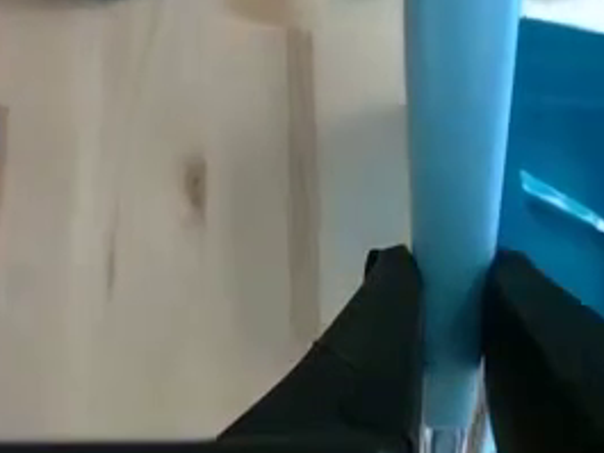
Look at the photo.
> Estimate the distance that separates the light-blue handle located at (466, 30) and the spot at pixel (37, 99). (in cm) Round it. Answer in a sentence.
Taking depth into account, the light-blue handle located at (466, 30) and the spot at pixel (37, 99) are 19 centimetres apart.
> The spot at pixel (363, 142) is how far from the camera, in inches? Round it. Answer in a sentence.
The spot at pixel (363, 142) has a depth from the camera of 12 inches.
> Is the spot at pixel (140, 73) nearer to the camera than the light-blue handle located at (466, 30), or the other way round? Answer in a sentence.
Of the light-blue handle located at (466, 30) and the spot at pixel (140, 73), the camera is closer to the light-blue handle located at (466, 30).
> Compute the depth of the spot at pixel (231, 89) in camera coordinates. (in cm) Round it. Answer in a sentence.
The range from the camera to the spot at pixel (231, 89) is 28 centimetres.
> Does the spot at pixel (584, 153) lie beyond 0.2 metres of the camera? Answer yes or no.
Yes
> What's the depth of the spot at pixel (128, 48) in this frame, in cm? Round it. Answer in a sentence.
From where the picture was taken, the spot at pixel (128, 48) is about 26 centimetres away.
